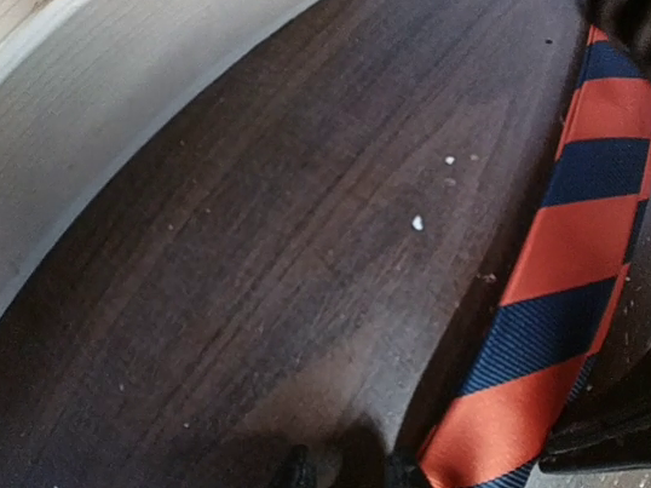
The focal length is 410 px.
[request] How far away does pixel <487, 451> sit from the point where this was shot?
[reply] Its depth is about 87 mm.
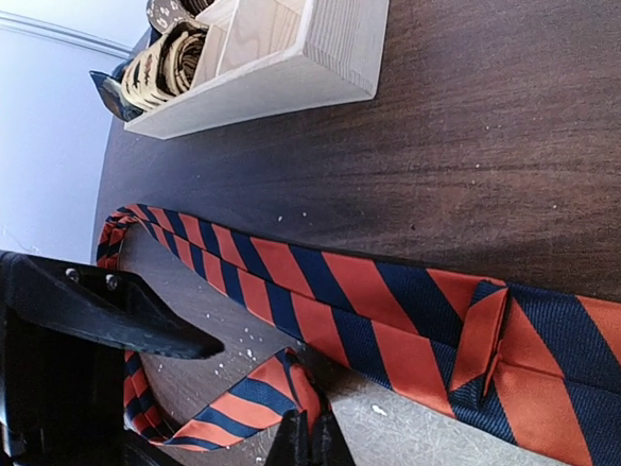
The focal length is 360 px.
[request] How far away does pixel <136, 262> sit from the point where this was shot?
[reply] Its depth is about 420 mm.
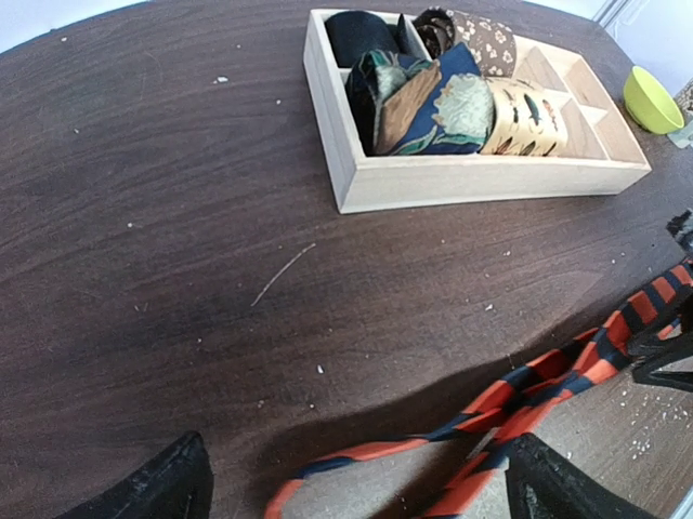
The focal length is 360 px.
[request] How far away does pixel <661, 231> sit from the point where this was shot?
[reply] Its depth is about 323 mm.
